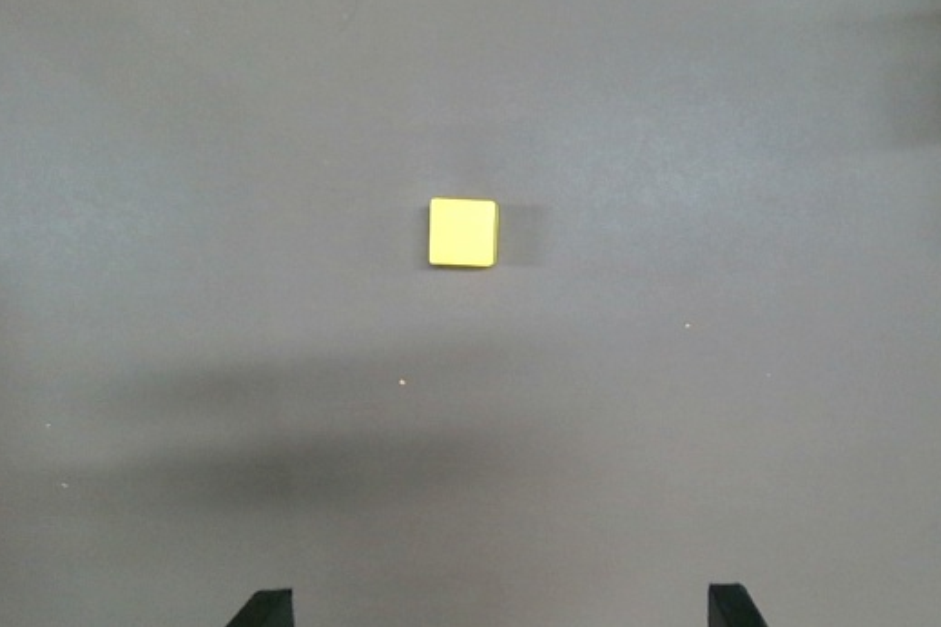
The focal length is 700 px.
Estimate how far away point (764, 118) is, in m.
0.570
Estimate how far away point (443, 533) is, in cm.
61.9
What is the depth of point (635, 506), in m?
0.614
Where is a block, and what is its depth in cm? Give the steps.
Pixel: (463, 232)
Endpoints: (428, 233), (499, 233)
Apparent size = 499 - 428 = 71 px
Physical size ~ 5.3 cm
Depth = focal length * physical size / apparent size = 700 * 5.3 / 71 = 52.3 cm
